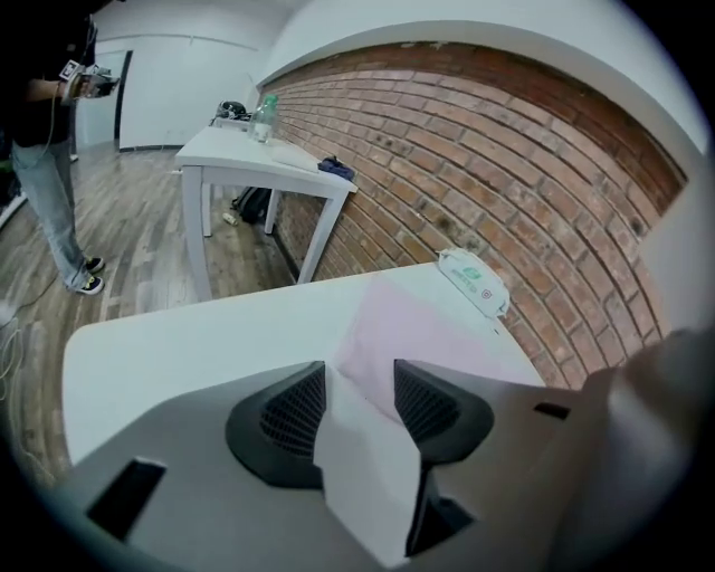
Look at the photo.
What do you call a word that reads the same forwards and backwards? A palindrome
Check if the shirt seen at (402,325) is closer to camera than the brick wall seen at (480,158). Reply YES or NO. YES
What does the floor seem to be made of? It seems to be made of wood or wood-look planks.
The point at (475,191) vs the point at (303,426): how much deeper into the scene is the first? Taking the point at (303,426) as the reference, the point at (475,191) is farther away by 28.5 cm.
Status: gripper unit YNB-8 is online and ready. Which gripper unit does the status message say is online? YNB-8
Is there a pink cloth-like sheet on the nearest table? Yes, a pale pink sheet lies flat on the nearest table.
Depth check: which is nearer the camera, the point at (285,226) or the point at (371,268)? The point at (285,226) and the point at (371,268) differ in depth, and the closer of them is the point at (371,268).
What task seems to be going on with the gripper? The gripper seems to be handling or about to handle the thin pink sheet on the table, perhaps to fold or move it.
